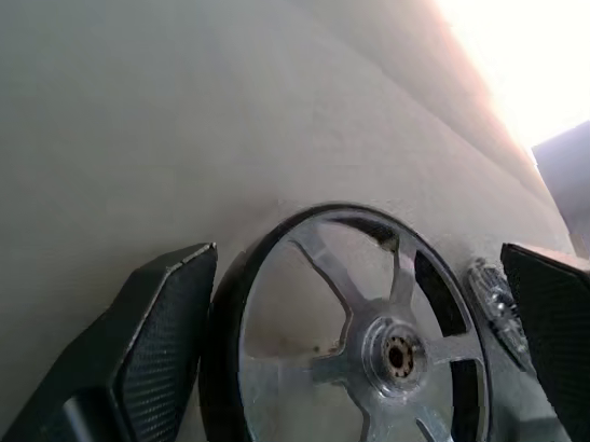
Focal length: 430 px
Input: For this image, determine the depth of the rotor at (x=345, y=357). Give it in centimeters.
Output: 9.3
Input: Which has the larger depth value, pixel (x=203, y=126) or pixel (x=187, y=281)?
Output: pixel (x=203, y=126)
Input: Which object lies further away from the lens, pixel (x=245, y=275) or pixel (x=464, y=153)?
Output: pixel (x=464, y=153)
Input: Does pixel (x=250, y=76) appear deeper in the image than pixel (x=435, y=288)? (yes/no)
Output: yes
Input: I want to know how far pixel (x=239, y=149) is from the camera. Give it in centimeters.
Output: 13.7
